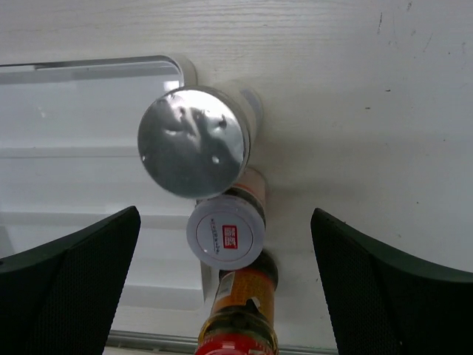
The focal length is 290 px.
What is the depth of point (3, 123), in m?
0.314
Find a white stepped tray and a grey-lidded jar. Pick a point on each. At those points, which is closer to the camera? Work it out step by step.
White stepped tray: at (71, 169), depth ≈ 32.3 cm
Grey-lidded jar: at (197, 131), depth ≈ 14.4 cm
Comparison: 14.4 < 32.3
Closer: grey-lidded jar
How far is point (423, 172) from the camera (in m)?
0.277
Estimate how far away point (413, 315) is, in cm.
6.1
